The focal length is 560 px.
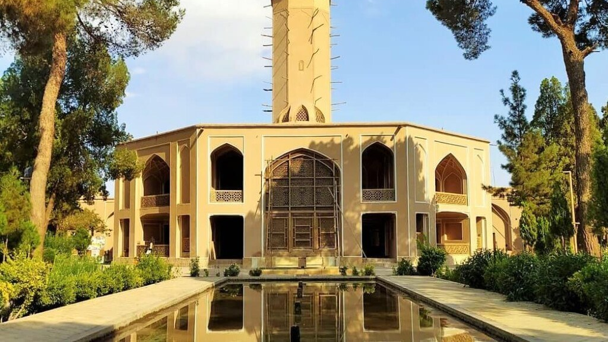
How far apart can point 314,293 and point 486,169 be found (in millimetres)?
19358

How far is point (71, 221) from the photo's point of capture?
1379 inches

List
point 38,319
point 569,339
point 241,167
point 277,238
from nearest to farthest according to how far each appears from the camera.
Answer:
1. point 569,339
2. point 38,319
3. point 277,238
4. point 241,167

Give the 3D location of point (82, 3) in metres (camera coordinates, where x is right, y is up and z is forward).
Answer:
(-6.04, 4.56, 15.36)

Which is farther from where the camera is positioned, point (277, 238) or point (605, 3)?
point (277, 238)

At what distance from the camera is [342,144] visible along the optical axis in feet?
93.0

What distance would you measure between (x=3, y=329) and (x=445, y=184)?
95.8ft

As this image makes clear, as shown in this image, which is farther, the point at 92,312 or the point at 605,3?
the point at 605,3

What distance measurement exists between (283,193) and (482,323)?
1968 cm

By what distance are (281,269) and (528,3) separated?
14.5 meters

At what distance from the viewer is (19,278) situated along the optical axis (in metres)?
10.1

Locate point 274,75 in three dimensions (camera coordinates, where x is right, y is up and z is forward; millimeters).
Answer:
(-1727, 5599, 33062)

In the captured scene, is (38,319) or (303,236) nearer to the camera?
(38,319)

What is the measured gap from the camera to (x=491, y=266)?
14.8 metres

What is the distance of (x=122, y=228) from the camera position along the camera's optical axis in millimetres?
32906

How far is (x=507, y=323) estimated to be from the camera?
29.1 feet

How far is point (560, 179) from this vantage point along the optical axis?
2722cm

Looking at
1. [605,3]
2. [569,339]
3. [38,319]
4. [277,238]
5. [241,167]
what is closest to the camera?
[569,339]

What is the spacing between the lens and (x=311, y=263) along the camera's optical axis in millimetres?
26938

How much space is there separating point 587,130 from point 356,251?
556 inches

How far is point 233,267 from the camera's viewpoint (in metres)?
22.0

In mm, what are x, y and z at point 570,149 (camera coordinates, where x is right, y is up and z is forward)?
(14124, 1118, 29844)

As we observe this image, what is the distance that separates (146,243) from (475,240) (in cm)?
1838
